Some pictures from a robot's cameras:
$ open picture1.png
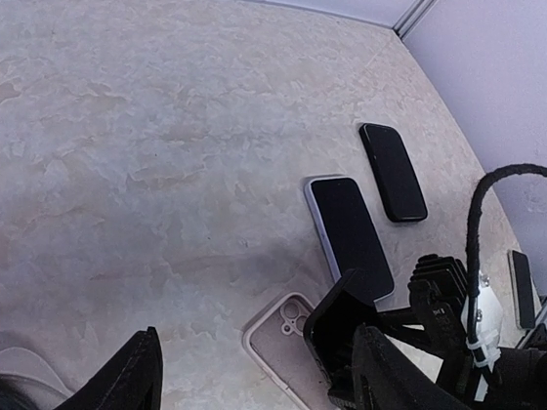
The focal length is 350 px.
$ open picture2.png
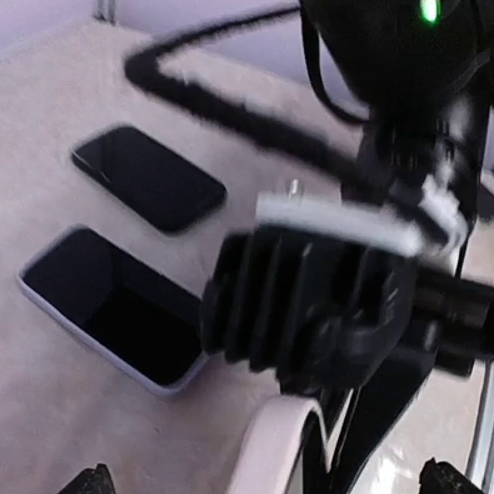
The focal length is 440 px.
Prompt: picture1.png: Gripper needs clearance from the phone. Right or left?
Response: left

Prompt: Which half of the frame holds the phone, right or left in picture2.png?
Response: left

